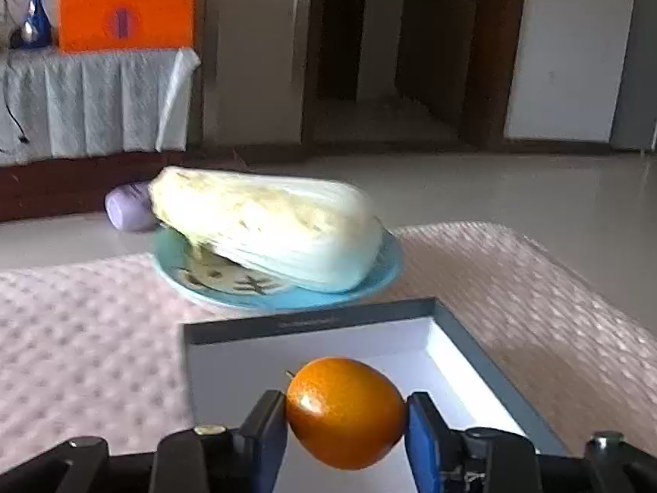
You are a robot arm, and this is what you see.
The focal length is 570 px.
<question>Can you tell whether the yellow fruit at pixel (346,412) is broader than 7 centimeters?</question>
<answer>no</answer>
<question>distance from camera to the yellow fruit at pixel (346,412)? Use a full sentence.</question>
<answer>The camera's distance to the yellow fruit at pixel (346,412) comes out to 13.7 centimeters.</answer>
